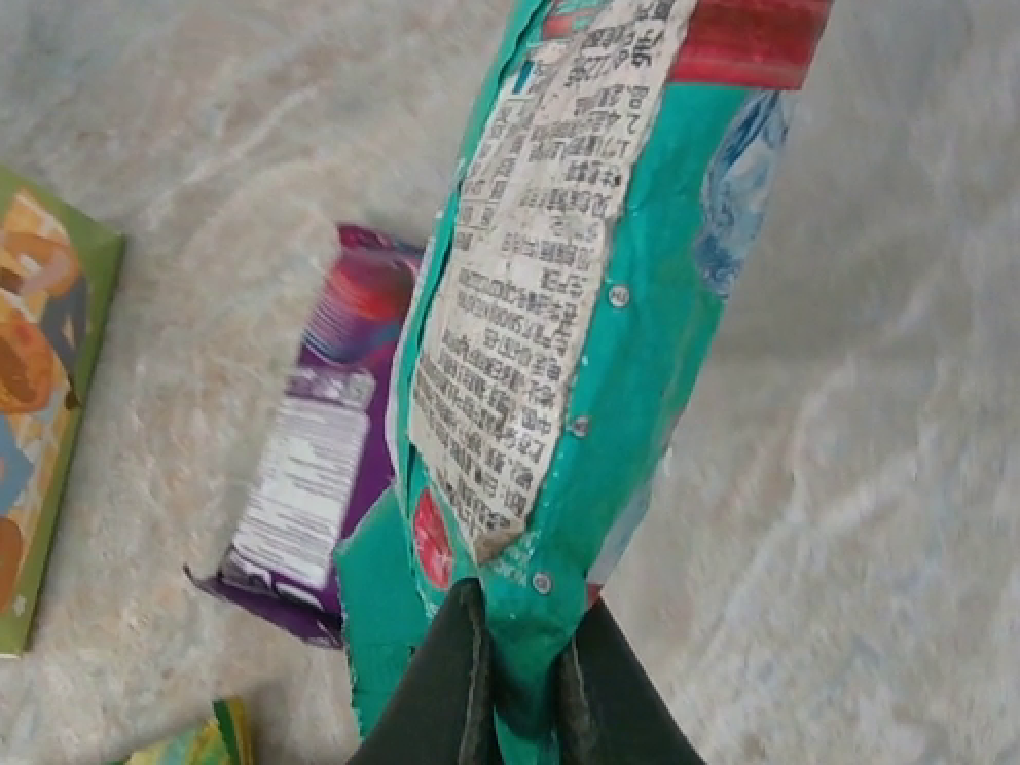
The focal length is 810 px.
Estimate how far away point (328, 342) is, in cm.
31.4
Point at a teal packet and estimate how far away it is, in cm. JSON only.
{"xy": [601, 221], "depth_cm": 7.7}
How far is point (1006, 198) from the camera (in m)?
0.256
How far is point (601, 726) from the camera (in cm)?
6.1
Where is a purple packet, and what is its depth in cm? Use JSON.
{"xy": [325, 467], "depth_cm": 28.8}
